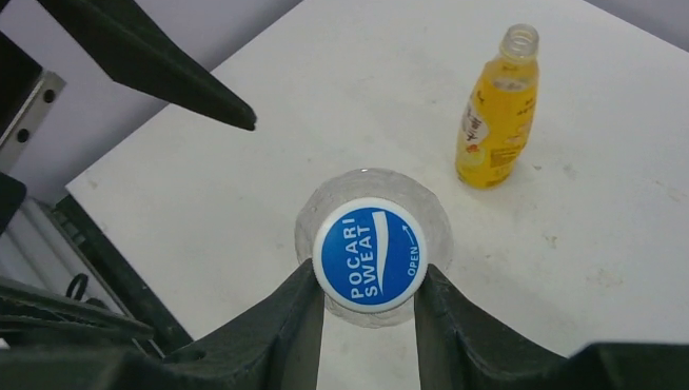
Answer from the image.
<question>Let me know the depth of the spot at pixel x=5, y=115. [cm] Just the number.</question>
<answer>19.5</answer>
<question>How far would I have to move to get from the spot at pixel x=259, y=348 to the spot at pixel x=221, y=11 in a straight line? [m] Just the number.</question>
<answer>0.667</answer>
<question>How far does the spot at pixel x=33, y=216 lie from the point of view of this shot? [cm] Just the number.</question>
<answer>62.2</answer>
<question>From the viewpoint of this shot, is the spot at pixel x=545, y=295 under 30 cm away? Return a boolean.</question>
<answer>False</answer>
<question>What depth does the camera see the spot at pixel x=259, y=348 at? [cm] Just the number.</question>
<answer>7.7</answer>
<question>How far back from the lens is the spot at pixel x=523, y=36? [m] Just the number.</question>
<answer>0.362</answer>
